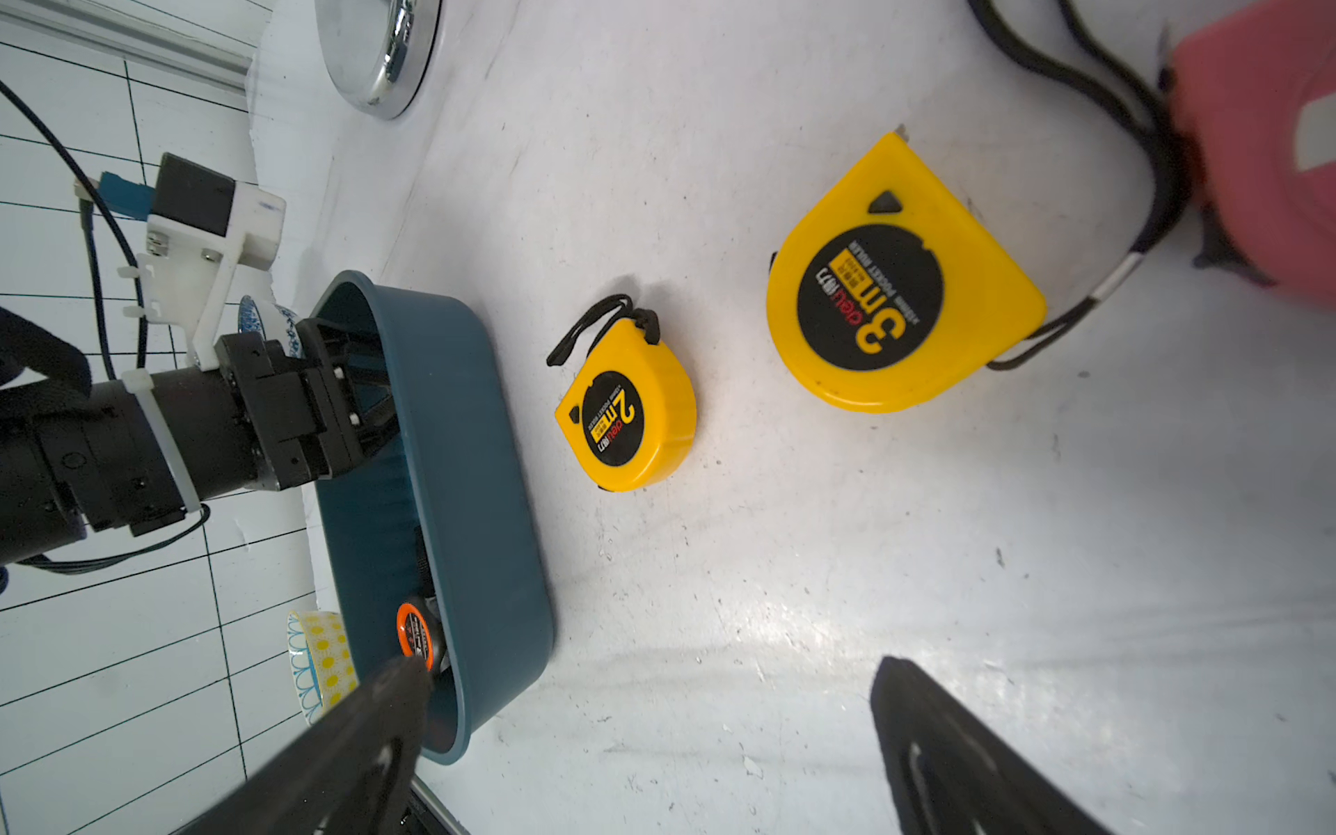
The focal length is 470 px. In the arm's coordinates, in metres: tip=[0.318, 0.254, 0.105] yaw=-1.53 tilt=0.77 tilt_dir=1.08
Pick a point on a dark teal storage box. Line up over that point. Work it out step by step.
Dark teal storage box: at (442, 479)
Going straight down, the gripper lands at: (818, 553)
Offset right in the picture ~ -0.165 m
Offset up in the picture ~ 0.008 m
Picture right, in the arm's axes = (cos(yaw), sin(yaw)) = (cos(-1.53), sin(-1.53)) = (0.041, -0.999)
Picture up, in the arm's axes = (-sin(yaw), cos(yaw)) = (0.999, 0.041)
Move = offset right * picture right + offset up * picture up = -0.165 * (0.041, -0.999) + 0.008 * (0.999, 0.041) = (0.001, 0.165) m
Goal = tip + move = (0.318, 0.254) + (0.001, 0.165) = (0.319, 0.419) m
Length of the move = sqrt(0.001**2 + 0.165**2) = 0.165 m
Lined up already (within 0.02 m)? 0.165 >= 0.02, so no
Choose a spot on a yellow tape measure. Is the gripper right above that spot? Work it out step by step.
Yellow tape measure: at (897, 300)
Going straight down, the gripper lands at: (818, 553)
Offset right in the picture ~ 0.027 m
Offset up in the picture ~ 0.076 m
Picture right, in the arm's axes = (cos(yaw), sin(yaw)) = (cos(-1.53), sin(-1.53)) = (0.041, -0.999)
Picture up, in the arm's axes = (-sin(yaw), cos(yaw)) = (0.999, 0.041)
Move = offset right * picture right + offset up * picture up = 0.027 * (0.041, -0.999) + 0.076 * (0.999, 0.041) = (0.077, -0.024) m
Goal = tip + move = (0.318, 0.254) + (0.077, -0.024) = (0.395, 0.230) m
Length of the move = sqrt(0.077**2 + (-0.024)**2) = 0.081 m
Lined up (within 0.02 m)? 0.081 >= 0.02, so no
